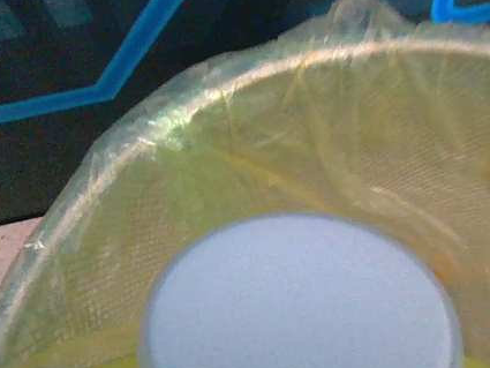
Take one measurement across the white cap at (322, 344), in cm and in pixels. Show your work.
Physical span ≈ 4.0 cm
Endpoints: (141, 344), (460, 344)
Apparent span = 460 - 141 = 319 px
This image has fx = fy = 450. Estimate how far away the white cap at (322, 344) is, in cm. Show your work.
Depth = focal length * physical span / apparent span = 450 * 4.0 / 319 = 5.6 cm
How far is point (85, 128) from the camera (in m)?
0.369
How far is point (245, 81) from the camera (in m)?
0.165
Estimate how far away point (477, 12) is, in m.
0.353
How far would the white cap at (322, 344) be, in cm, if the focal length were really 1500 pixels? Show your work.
Depth = focal length * physical span / apparent span = 1500 * 4.0 / 319 = 18.8 cm
